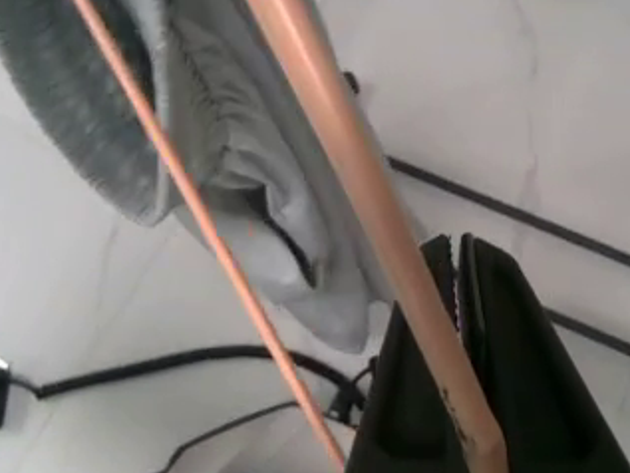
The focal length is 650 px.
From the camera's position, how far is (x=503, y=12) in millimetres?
1243

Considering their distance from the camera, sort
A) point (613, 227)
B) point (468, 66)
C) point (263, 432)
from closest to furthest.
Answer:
point (263, 432), point (613, 227), point (468, 66)

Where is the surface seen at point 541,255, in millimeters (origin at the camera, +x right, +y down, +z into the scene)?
(388, 32, 1061)

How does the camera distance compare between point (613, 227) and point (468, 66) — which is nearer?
point (613, 227)

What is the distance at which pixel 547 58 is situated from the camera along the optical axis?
1.193m

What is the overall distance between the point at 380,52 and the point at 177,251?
1.770 ft

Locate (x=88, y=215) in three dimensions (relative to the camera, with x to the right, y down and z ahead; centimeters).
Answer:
(-41.0, -3.6, 125.1)

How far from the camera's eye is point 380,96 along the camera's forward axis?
123.3 cm

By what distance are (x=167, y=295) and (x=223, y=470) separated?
44.5 cm

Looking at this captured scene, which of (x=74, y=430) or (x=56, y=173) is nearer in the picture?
(x=74, y=430)

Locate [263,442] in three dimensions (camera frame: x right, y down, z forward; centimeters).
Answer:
(-6.1, 25.2, 78.5)

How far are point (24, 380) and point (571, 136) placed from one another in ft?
3.444

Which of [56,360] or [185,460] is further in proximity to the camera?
[56,360]

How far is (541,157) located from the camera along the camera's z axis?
112.7 cm

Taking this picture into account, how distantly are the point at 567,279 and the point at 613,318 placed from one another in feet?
0.326

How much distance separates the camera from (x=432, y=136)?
1.184m

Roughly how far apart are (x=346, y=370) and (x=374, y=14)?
710mm

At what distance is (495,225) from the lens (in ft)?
3.592

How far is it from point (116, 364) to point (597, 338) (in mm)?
806

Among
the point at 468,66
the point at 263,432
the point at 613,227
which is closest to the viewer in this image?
the point at 263,432

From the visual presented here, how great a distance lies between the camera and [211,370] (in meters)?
1.090

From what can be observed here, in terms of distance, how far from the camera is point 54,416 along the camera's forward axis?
1.121 metres

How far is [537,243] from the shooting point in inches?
42.11
